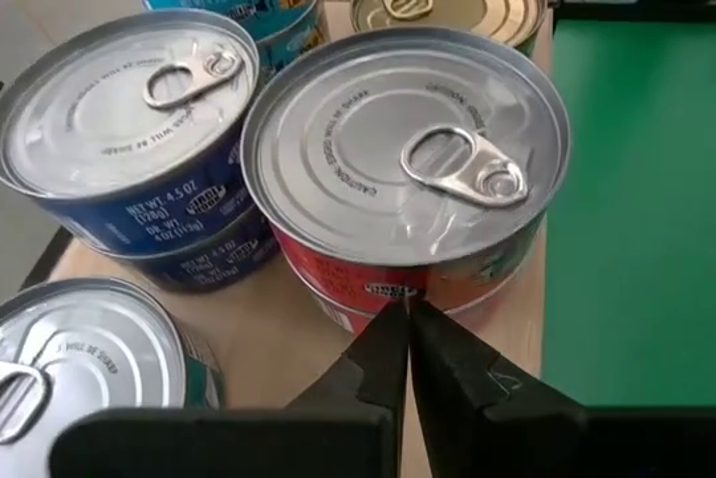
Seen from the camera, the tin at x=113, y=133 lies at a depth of 0.13 m.
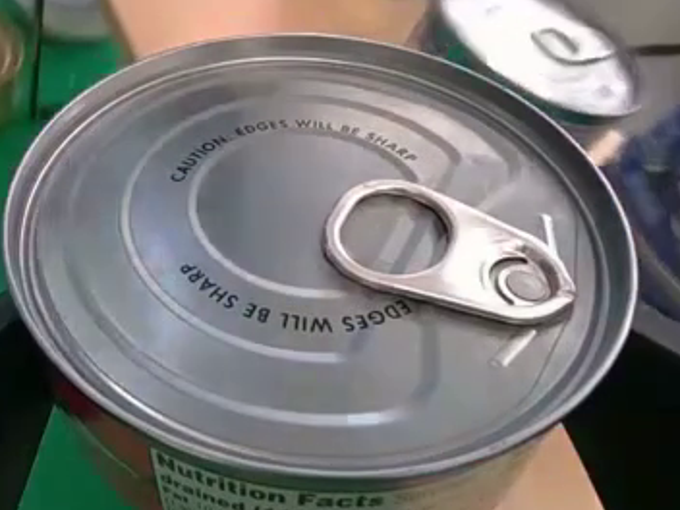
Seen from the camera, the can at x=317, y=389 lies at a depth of 0.07 m.
